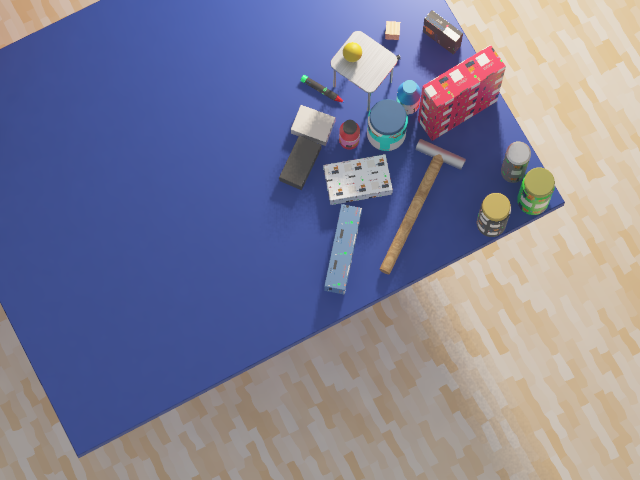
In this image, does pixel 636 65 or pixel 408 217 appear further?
pixel 636 65

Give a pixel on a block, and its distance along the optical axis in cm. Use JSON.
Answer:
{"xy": [392, 30], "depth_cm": 420.8}

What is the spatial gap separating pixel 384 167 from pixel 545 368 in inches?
34.41

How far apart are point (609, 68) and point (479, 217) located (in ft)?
3.45

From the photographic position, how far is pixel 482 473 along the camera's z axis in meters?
4.64

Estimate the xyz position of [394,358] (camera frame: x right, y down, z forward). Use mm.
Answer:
(186, 296, 4722)

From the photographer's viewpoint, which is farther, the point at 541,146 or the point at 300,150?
the point at 541,146

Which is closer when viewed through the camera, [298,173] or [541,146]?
[298,173]

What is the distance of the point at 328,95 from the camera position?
13.734 ft

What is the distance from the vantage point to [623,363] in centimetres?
471.7

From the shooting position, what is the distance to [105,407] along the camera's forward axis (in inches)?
157.95

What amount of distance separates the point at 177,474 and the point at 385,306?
0.67 metres

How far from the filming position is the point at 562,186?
4.84m

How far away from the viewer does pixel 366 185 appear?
4.11 meters

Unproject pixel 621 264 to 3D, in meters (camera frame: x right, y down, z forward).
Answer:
(0.763, 0.062, 4.786)

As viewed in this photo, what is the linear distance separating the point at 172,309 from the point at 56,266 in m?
0.27

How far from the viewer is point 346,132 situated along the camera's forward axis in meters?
4.08

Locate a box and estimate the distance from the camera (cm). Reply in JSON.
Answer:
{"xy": [300, 162], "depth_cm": 412.8}

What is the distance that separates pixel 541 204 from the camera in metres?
4.05
